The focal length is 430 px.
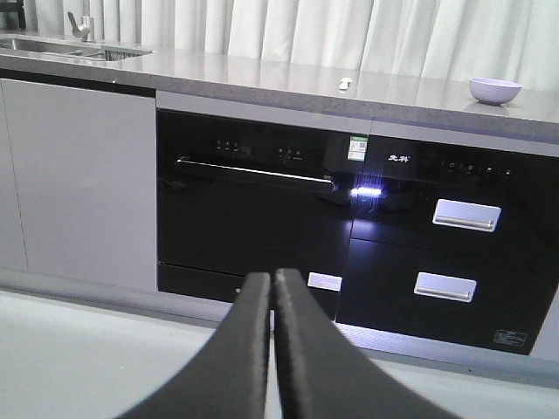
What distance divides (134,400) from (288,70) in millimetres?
1101

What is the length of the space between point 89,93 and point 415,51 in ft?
3.762

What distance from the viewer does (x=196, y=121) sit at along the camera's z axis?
119.3cm

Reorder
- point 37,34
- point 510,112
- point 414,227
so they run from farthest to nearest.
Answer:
1. point 37,34
2. point 414,227
3. point 510,112

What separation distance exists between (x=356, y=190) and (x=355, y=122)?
0.631ft

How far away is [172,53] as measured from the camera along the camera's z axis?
1608mm

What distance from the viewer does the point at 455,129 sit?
109.2 cm

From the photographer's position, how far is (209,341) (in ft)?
0.264

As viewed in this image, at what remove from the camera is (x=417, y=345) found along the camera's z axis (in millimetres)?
1380

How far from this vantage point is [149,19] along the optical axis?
175.7 cm

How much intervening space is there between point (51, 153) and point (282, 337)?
135.9 centimetres

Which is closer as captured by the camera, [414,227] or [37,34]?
[414,227]

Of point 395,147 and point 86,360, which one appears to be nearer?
point 395,147

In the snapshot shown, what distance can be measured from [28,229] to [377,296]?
112.4 cm

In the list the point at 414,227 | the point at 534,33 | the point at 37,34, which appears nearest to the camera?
the point at 414,227

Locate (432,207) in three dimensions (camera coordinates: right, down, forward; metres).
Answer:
(0.449, 0.044, 1.188)

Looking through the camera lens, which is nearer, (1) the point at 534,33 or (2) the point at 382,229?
(2) the point at 382,229

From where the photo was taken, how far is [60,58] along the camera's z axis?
1.292 meters

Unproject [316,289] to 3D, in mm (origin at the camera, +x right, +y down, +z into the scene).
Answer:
(151, 304, 1346)

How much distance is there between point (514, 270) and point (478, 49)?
2.733ft

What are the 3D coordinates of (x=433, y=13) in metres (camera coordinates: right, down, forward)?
(0.598, -0.641, 1.580)

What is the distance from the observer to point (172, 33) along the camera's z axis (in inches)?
70.51

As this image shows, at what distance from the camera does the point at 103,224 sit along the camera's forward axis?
4.461 feet
